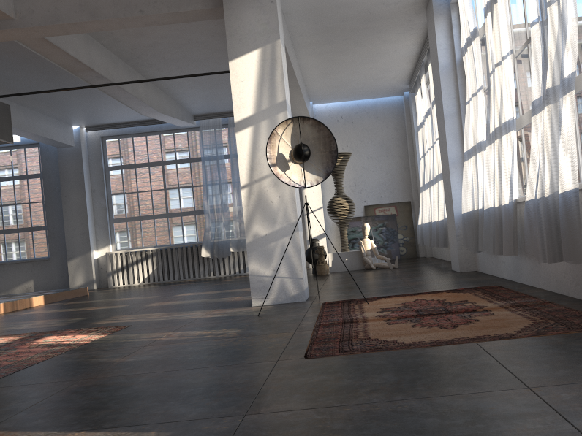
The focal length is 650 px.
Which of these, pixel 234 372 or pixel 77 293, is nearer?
pixel 234 372

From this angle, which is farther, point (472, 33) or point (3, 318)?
point (3, 318)

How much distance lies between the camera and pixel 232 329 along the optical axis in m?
5.23

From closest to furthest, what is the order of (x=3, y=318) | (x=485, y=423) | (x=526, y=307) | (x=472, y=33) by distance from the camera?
(x=485, y=423) < (x=526, y=307) < (x=472, y=33) < (x=3, y=318)

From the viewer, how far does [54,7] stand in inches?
298

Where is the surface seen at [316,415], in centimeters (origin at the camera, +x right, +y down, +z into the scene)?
(10, 73, 238)

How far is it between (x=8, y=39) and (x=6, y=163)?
31.4 ft

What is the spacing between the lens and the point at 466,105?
8.34m

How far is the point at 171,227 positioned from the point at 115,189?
1690mm

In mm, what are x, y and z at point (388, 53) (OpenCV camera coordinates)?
(1809, -3053, 11953)

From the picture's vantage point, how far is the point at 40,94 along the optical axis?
12.9m

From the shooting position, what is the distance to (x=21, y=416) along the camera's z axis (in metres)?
2.95

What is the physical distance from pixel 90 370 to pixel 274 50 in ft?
14.1

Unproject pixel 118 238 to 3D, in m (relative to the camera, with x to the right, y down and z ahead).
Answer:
(-4.24, 0.51, 16.39)

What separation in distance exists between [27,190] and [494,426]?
16335mm

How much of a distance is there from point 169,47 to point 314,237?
21.1ft

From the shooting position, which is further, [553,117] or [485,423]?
[553,117]

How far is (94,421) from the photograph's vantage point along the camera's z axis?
2.70 m

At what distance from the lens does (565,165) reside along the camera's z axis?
14.3 ft

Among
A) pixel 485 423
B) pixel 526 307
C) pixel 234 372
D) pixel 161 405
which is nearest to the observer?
pixel 485 423

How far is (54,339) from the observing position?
5819 millimetres

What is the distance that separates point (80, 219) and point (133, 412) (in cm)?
1411

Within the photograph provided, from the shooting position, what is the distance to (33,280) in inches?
653
